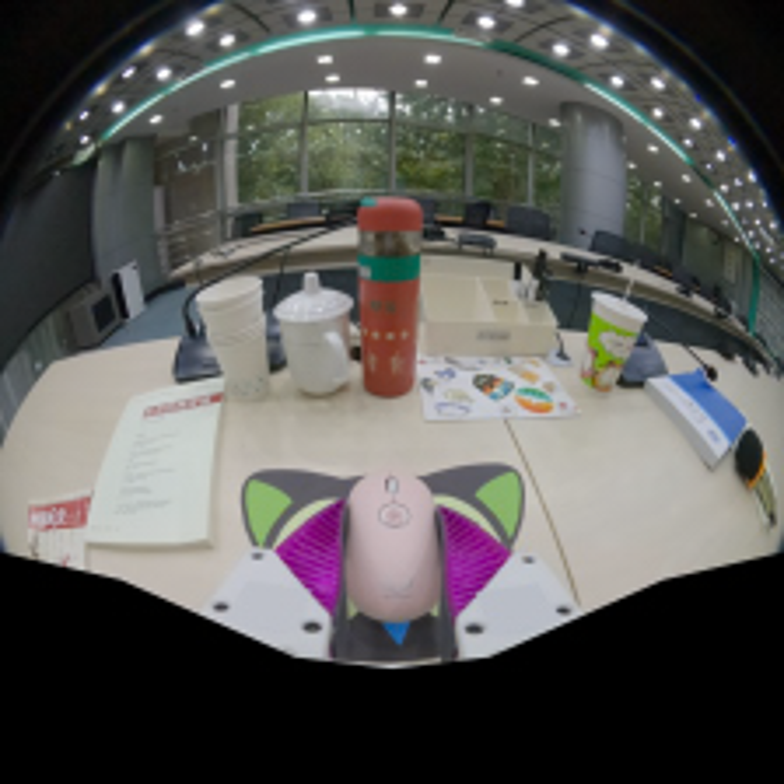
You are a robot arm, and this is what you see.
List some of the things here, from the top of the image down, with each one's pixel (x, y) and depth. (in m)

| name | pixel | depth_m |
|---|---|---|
| red thermos bottle | [390, 232] | 0.260 |
| beige storage box | [463, 316] | 0.462 |
| white lidded mug | [313, 320] | 0.296 |
| white paper cup | [232, 320] | 0.286 |
| white paper cup | [614, 330] | 0.311 |
| white paper cup | [246, 369] | 0.328 |
| sticker sheet | [449, 386] | 0.384 |
| white paper booklet | [152, 488] | 0.222 |
| pink computer mouse | [393, 561] | 0.120 |

